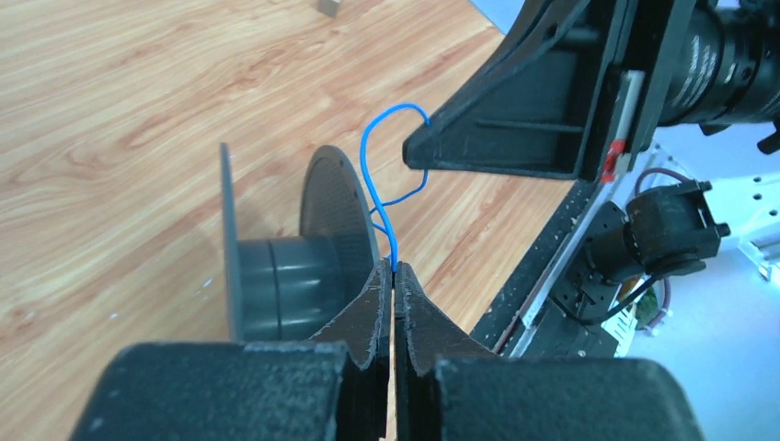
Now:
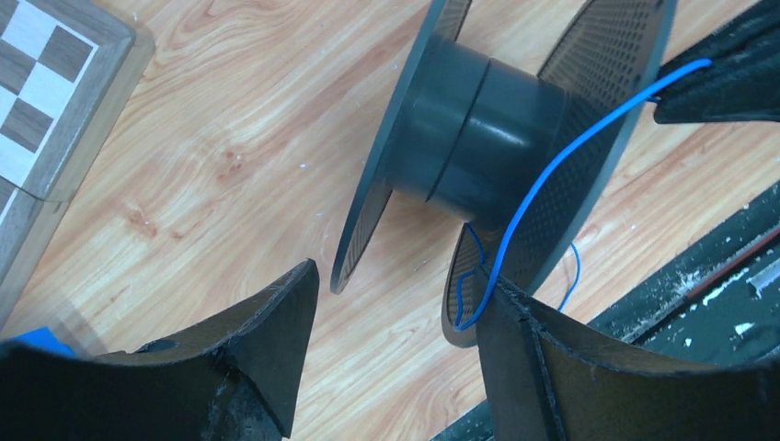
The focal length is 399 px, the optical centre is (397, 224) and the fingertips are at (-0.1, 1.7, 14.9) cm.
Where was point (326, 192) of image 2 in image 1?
[140, 339]
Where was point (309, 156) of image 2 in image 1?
[123, 305]
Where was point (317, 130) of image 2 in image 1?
[134, 280]
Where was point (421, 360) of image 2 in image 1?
out of view
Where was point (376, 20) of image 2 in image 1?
[196, 189]
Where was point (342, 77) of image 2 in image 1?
[163, 233]
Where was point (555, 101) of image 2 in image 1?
[323, 244]
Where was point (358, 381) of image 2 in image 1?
out of view
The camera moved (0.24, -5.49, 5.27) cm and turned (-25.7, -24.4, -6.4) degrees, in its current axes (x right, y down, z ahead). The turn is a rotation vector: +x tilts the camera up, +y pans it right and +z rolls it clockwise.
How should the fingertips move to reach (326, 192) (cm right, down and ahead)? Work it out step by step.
Same point in image 1: (140, 339)
Lens distortion: small
With the camera's turn undone = (140, 339) rotated by (25.7, 24.4, 6.4) degrees = (342, 135)
Parallax in y = 135 - 192 = -57 px
Pixels from centre = 135 - 224 = -89 px
Depth = (focal length * move down - pixels from centre * move ahead) / parallax = (399 * (-5.49) - (-89) * 5.27) / (-57) = (-2190.51 - (-469.03)) / (-57) = -1721.48 / (-57) = 30.2 cm
Right of the camera = (x - centre x) * depth / focal length = (326 - 397) * 30.2 / 399 = -5.4 cm
Down from the camera = (y - centre y) * depth / focal length = (192 - 224) * 30.2 / 399 = -2.4 cm
Offset = (right, down, depth) - fingertips = (-5.4, -2.4, 30.2) - (-0.1, 1.7, 14.9) = (-5.3, -4.1, 15.3) cm
Would the fingertips close on that exact spot? no
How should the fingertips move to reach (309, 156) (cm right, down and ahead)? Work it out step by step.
Same point in image 1: (123, 305)
Lens distortion: small
With the camera's turn undone = (123, 305) rotated by (25.7, 24.4, 6.4) degrees = (328, 104)
Parallax in y = 104 - 156 = -52 px
Pixels from centre = 104 - 224 = -120 px
Depth = (focal length * move down - pixels from centre * move ahead) / parallax = (399 * (-5.49) - (-120) * 5.27) / (-52) = (-2190.51 - (-632.4)) / (-52) = -1558.11 / (-52) = 30.0 cm
Right of the camera = (x - centre x) * depth / focal length = (309 - 397) * 30.0 / 399 = -6.6 cm
Down from the camera = (y - centre y) * depth / focal length = (156 - 224) * 30.0 / 399 = -5.1 cm
Offset = (right, down, depth) - fingertips = (-6.6, -5.1, 30.0) - (-0.1, 1.7, 14.9) = (-6.5, -6.8, 15.1) cm
Would the fingertips close on that exact spot? no
